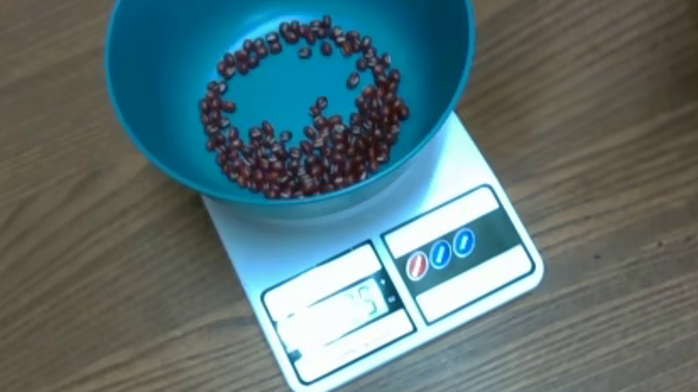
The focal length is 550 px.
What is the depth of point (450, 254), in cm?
29.7
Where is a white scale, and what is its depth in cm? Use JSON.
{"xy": [377, 274], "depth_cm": 29.6}
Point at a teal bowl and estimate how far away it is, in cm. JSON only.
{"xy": [196, 5], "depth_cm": 28.9}
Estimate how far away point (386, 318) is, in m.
0.29
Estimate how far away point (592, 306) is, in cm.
30.2
